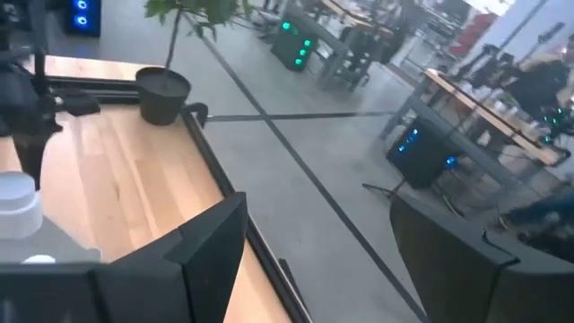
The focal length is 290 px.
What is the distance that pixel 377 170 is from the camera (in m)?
2.72

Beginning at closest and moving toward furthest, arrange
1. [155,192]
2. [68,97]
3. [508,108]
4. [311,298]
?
[68,97]
[155,192]
[311,298]
[508,108]

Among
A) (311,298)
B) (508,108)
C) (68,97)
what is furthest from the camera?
(508,108)

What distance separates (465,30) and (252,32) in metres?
2.70

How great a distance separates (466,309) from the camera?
6.7cm

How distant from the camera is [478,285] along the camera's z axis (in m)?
0.06

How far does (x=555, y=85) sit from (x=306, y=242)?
7.646 feet

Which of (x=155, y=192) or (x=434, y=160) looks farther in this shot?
(x=434, y=160)

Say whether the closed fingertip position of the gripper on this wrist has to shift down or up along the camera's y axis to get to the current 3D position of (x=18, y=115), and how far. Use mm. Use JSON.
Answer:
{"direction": "up", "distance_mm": 55}

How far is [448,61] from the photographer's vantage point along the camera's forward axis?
3452 mm

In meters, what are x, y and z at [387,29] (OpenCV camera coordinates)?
(1.293, -1.664, 3.657)

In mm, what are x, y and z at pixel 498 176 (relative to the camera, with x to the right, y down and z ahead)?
(1855, 136, 2515)

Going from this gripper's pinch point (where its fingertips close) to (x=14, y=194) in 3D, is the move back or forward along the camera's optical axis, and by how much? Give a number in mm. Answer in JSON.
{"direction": "forward", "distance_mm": 175}

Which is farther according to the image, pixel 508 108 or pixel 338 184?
pixel 508 108

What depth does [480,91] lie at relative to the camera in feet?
8.56

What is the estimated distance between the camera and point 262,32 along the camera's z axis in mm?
4198

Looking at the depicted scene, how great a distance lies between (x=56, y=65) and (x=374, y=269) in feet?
6.01

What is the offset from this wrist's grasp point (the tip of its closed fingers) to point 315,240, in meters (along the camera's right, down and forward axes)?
(0.173, 0.472, 1.694)

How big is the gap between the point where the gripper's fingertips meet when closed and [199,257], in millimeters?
51

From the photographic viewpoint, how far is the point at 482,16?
332.4cm

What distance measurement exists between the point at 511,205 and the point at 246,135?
2876mm

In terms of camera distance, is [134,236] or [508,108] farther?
[508,108]

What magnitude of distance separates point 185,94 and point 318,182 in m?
1.67

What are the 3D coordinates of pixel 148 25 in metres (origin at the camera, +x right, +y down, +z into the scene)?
(-1.374, -1.353, 2.890)

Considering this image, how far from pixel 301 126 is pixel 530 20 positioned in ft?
7.82

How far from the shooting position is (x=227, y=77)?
285.5 cm

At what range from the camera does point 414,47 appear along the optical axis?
389.1 centimetres
